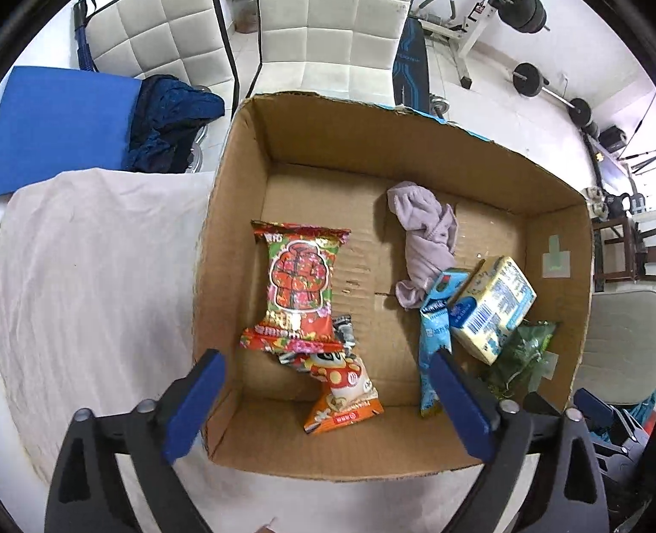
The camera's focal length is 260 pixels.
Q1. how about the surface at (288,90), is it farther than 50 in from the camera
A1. no

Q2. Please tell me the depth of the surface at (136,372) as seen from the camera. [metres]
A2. roughly 0.22 m

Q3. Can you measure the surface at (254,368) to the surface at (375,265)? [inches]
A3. roughly 6 in

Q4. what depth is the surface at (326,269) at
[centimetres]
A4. roughly 21 cm

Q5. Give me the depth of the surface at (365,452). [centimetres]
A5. roughly 16 cm

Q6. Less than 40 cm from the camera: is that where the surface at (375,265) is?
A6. yes

